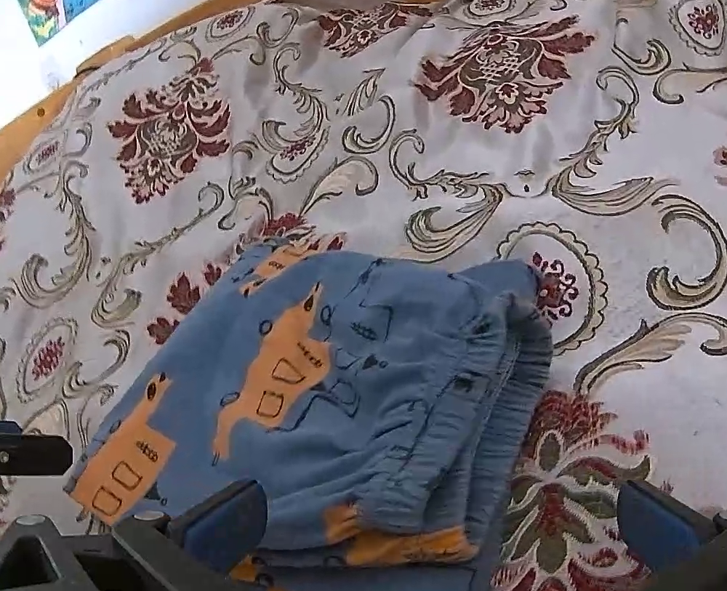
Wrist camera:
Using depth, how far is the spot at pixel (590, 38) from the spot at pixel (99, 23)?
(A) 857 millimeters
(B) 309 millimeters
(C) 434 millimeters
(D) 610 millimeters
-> A
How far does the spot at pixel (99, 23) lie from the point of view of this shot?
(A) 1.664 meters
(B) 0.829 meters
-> B
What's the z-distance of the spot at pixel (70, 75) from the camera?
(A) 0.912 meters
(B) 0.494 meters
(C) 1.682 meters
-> A
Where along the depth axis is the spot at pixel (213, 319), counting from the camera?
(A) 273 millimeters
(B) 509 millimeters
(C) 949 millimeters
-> A
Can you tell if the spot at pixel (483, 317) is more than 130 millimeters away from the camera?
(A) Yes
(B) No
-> A
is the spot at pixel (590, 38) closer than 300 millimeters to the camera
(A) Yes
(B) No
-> B
